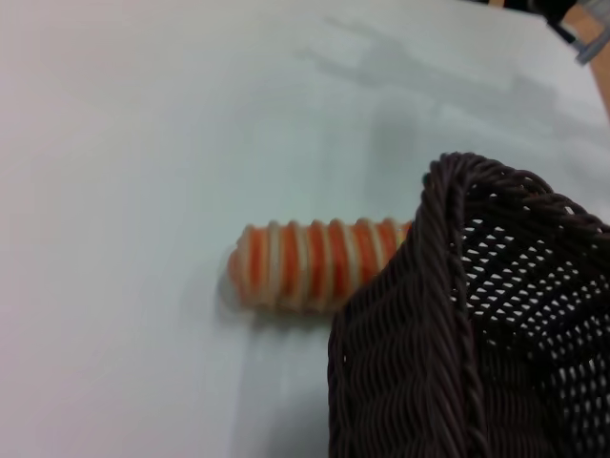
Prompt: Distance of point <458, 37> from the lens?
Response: 58.1 cm

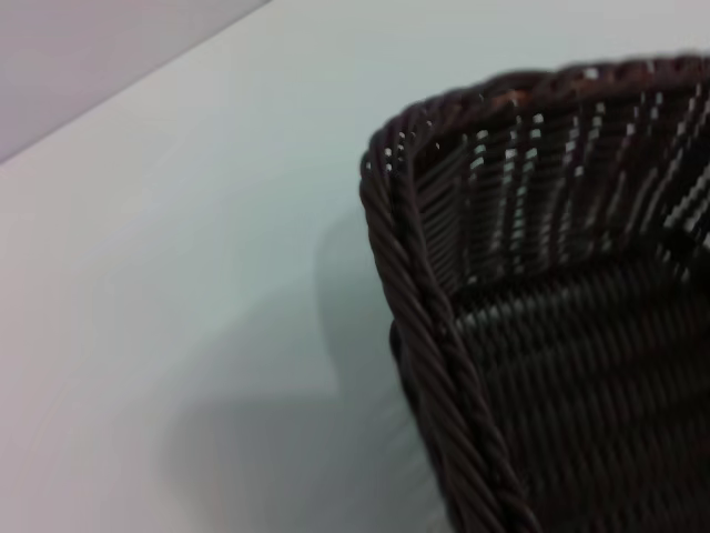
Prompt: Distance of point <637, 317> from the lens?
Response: 40.7 cm

